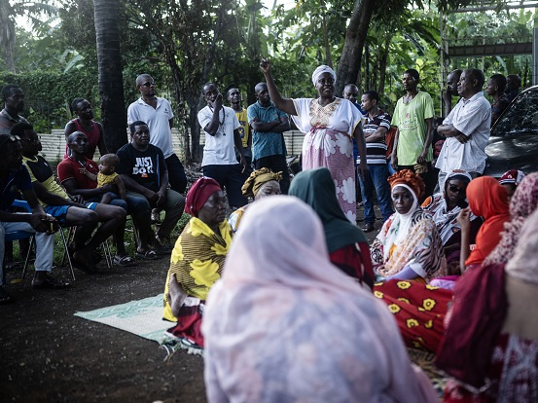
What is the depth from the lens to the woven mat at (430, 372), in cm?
388.9
